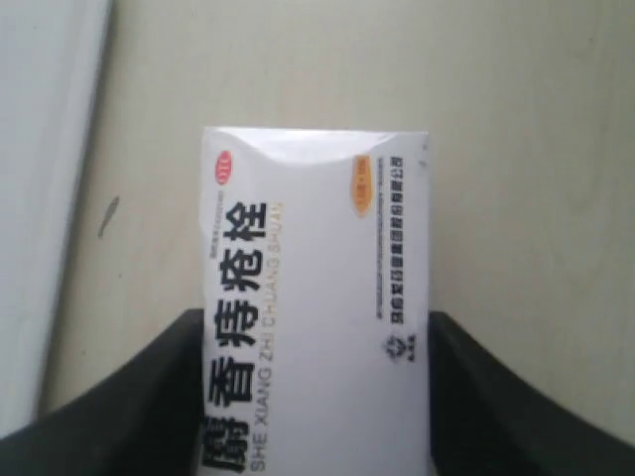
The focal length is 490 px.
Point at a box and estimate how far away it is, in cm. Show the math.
Position in the image: (314, 215)
Edge pixels: (205, 301), (427, 301)
Size in pixels = 427 - 205 = 222 px
Physical size ~ 4.7 cm
Distance from the camera = focal length * physical size / size in pixels = 490 * 4.7 / 222 = 10.4 cm
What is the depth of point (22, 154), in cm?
15.2
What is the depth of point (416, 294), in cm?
10.3
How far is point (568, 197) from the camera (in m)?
0.150
